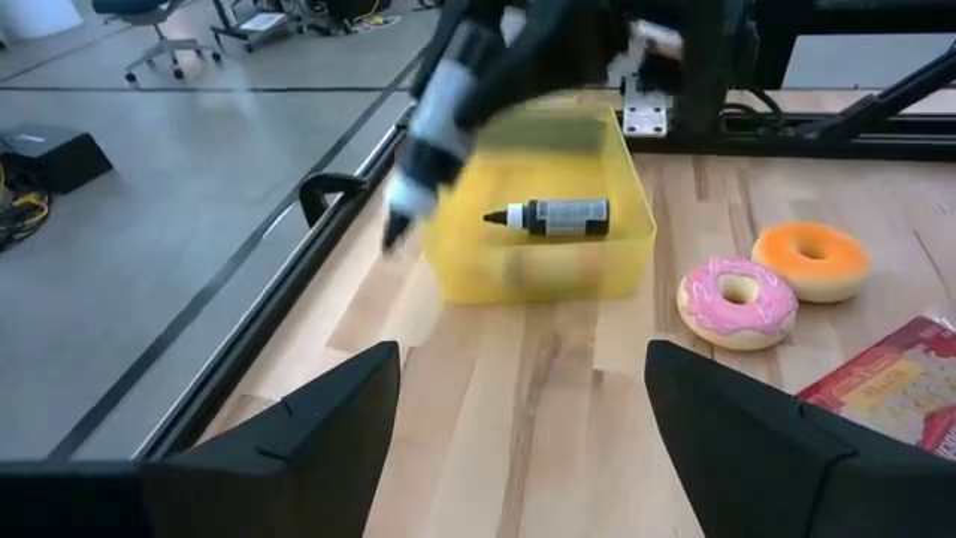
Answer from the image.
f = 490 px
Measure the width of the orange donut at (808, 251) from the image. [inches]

roughly 3.1 in

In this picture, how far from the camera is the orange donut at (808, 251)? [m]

About 0.395 m.

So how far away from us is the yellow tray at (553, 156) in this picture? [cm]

Close to 58.8 cm.

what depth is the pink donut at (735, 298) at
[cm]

Roughly 37.6 cm from the viewpoint.

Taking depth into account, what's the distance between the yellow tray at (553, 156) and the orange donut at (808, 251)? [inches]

That's roughly 11.6 in.

